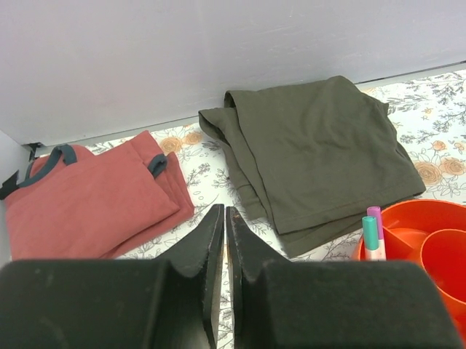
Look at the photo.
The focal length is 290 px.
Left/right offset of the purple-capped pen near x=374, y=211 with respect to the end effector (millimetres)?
right: 142 millimetres
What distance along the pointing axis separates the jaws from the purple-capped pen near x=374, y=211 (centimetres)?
6.8 centimetres
